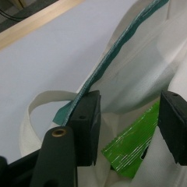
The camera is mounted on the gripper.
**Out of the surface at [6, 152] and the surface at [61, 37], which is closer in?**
the surface at [6, 152]

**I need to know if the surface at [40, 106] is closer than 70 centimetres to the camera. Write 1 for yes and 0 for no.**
1

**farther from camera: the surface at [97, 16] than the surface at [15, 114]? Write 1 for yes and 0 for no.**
1

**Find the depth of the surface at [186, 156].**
roughly 7.2 centimetres

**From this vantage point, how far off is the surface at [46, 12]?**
roughly 41.2 centimetres

